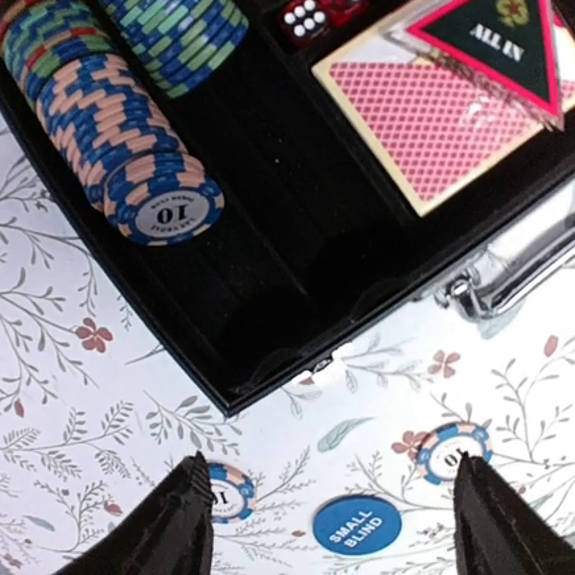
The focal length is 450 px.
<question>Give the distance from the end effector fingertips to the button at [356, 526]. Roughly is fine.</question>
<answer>16 cm</answer>
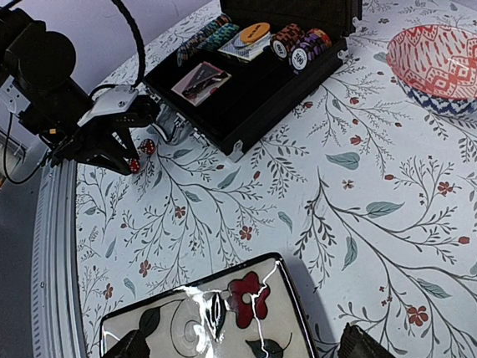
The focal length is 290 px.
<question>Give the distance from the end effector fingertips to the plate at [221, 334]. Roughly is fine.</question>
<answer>13 cm</answer>
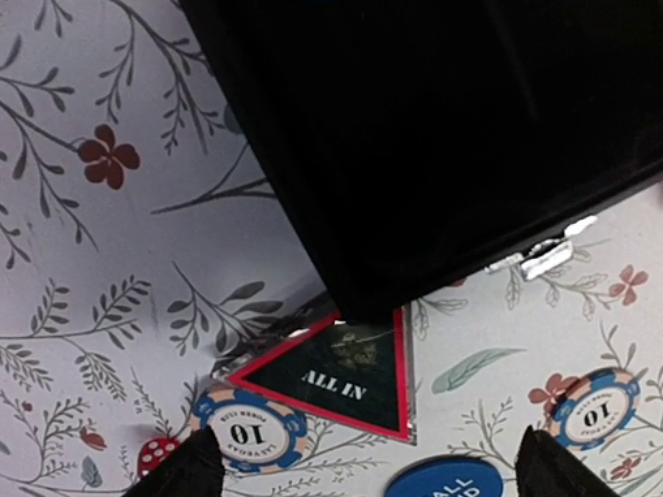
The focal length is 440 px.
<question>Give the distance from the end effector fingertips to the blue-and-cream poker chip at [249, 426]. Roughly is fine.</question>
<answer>6 cm</answer>
